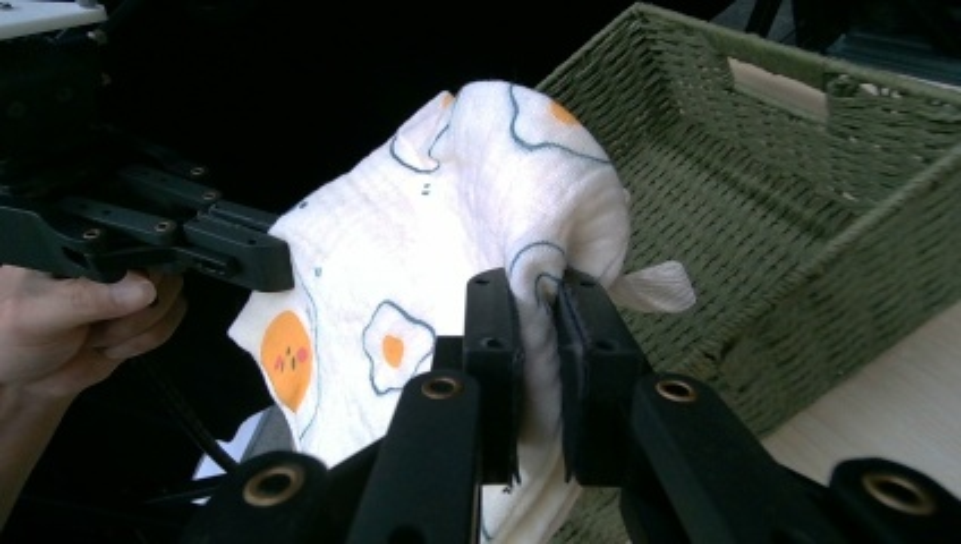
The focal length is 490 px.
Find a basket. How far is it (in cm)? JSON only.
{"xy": [785, 150], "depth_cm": 33.9}
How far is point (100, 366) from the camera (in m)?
0.24
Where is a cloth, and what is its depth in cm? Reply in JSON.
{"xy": [488, 191], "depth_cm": 13.3}
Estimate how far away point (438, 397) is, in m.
0.07
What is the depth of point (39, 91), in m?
0.18
